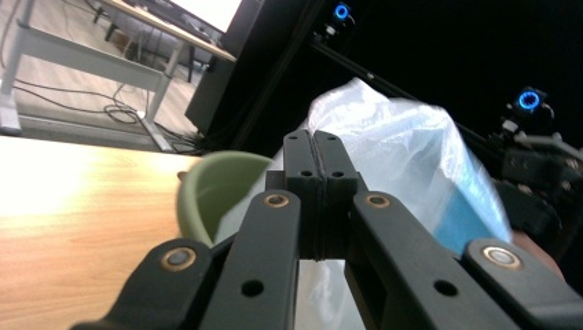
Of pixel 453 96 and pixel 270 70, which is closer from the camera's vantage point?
pixel 453 96

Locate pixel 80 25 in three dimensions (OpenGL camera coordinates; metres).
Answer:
(-2.241, 1.482, -3.142)

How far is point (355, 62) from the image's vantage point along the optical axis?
1.471 metres

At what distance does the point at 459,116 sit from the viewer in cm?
114.3

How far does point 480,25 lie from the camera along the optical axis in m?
1.112

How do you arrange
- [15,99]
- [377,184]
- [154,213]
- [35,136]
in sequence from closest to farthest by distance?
1. [377,184]
2. [154,213]
3. [35,136]
4. [15,99]

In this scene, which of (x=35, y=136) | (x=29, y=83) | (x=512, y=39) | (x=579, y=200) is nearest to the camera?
(x=579, y=200)

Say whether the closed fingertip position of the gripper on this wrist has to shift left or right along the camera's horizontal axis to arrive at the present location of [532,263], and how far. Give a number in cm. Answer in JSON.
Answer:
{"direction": "right", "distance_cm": 4.2}

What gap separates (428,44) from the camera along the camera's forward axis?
4.057 feet

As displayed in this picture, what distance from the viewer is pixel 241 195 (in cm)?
29.8

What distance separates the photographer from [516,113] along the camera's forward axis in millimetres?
1027

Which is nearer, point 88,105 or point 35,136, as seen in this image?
point 35,136

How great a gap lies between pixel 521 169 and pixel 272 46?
161.6 centimetres

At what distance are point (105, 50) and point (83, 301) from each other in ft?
10.917

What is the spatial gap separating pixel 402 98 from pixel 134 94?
6.835ft

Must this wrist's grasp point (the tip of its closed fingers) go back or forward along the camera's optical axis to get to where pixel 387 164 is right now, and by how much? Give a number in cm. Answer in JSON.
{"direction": "forward", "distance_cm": 5.1}

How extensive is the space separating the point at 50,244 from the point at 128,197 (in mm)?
132

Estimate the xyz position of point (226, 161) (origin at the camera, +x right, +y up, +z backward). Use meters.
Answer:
(-0.055, 0.003, -0.251)

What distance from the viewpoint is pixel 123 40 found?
339.9 cm

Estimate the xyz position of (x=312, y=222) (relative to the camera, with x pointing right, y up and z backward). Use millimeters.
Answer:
(6, -17, -90)

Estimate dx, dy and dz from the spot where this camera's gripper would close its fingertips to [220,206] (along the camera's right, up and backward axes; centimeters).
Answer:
(-7.0, -4.4, -17.0)

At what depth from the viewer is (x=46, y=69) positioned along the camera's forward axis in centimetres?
197.0

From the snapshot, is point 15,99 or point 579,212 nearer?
point 579,212

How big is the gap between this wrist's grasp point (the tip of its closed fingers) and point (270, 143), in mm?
1720

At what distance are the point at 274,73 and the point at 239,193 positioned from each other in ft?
4.864

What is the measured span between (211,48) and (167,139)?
2.539ft

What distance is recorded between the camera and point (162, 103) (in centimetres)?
257.1
